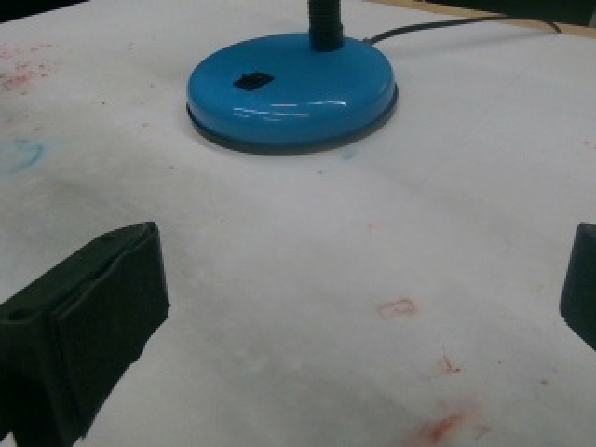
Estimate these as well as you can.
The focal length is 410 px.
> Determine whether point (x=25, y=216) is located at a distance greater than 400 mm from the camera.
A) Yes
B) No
B
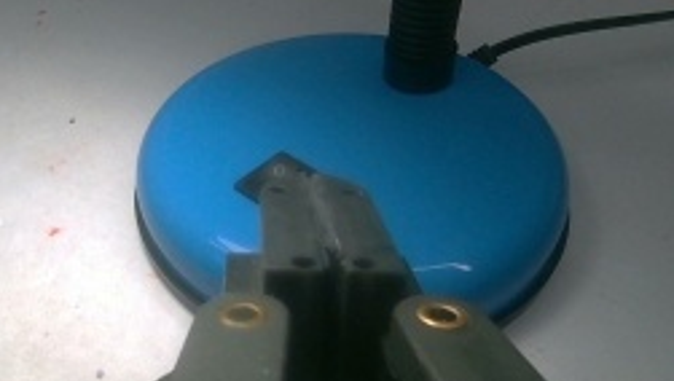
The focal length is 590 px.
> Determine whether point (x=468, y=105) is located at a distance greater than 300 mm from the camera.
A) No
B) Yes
A
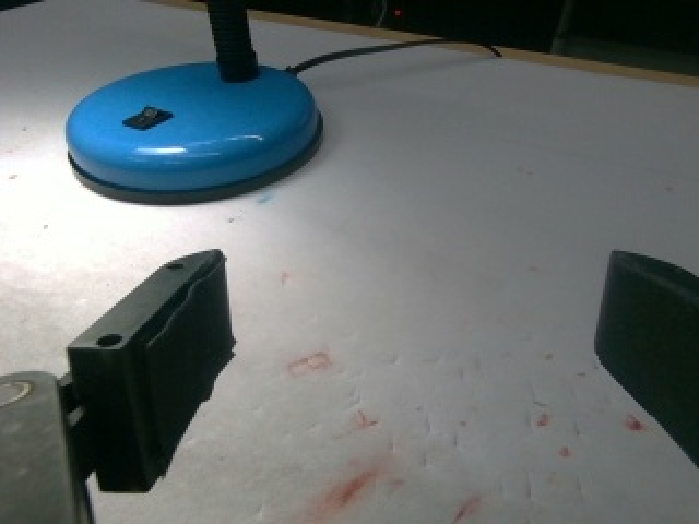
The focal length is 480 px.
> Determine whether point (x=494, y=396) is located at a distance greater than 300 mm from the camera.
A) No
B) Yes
A
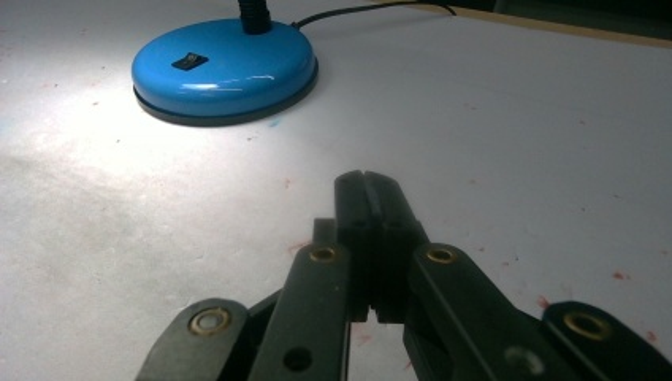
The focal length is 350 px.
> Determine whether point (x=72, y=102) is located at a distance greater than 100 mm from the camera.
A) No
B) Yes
B
